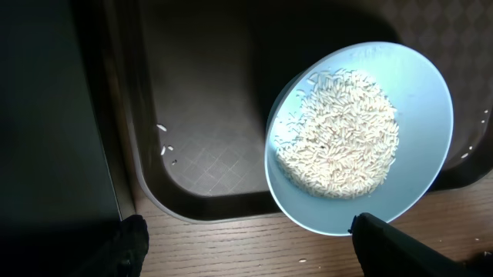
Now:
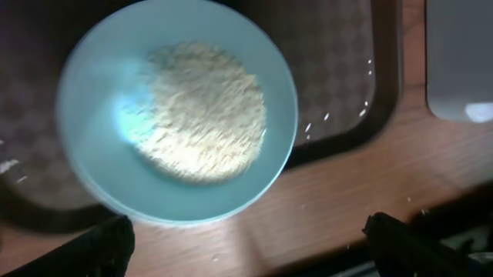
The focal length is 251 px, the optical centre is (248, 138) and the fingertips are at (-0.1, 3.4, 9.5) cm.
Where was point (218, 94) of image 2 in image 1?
[365, 121]
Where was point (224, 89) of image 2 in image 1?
[371, 118]
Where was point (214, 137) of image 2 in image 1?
[354, 158]
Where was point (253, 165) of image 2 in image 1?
[376, 189]
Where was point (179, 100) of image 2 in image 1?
[329, 120]
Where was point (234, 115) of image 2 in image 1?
[374, 142]
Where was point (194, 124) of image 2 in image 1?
[338, 144]
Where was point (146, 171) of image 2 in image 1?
[282, 175]
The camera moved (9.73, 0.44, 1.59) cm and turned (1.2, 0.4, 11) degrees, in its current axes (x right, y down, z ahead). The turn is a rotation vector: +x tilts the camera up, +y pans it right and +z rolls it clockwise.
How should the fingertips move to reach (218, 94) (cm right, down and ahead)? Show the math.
In image 1: (365, 121)
Lens distortion: small
Corrected for the turn = (365, 121) rotated by (-1.2, -0.4, -11) degrees = (358, 105)
Shift in x = 358 − 218 = 140 px
Pixels from centre = 358 − 248 = 110 px
Depth = (focal length × move right − pixels from centre × move ahead) / shift = (251 × 9.73 − 110 × 1.59) / 140 = (2442.23 − 174.9) / 140 = 2267.33 / 140 = 16.2 cm
Right of the camera = (x − centre x) × depth / focal length = (218 − 248) × 16.2 / 251 = -1.9 cm
Down from the camera = (y − centre y) × depth / focal length = (94 − 138) × 16.2 / 251 = -2.8 cm
Offset = (right, down, depth) − fingertips = (-1.9, -2.8, 16.2) − (-0.1, 3.4, 9.5) = (-1.8, -6.2, 6.7) cm
Between the fingers? no
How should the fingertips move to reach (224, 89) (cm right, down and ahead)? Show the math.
In image 1: (371, 118)
Lens distortion: small
Corrected for the turn = (371, 118) rotated by (-1.2, -0.4, -11) degrees = (363, 101)
Shift in x = 363 − 224 = 139 px
Pixels from centre = 363 − 248 = 115 px
Depth = (focal length × move right − pixels from centre × move ahead) / shift = (251 × 9.73 − 115 × 1.59) / 139 = (2442.23 − 182.85) / 139 = 2259.38 / 139 = 16.3 cm
Right of the camera = (x − centre x) × depth / focal length = (224 − 248) × 16.3 / 251 = -1.6 cm
Down from the camera = (y − centre y) × depth / focal length = (89 − 138) × 16.3 / 251 = -3.2 cm
Offset = (right, down, depth) − fingertips = (-1.6, -3.2, 16.3) − (-0.1, 3.4, 9.5) = (-1.5, -6.6, 6.8) cm
Between the fingers? no
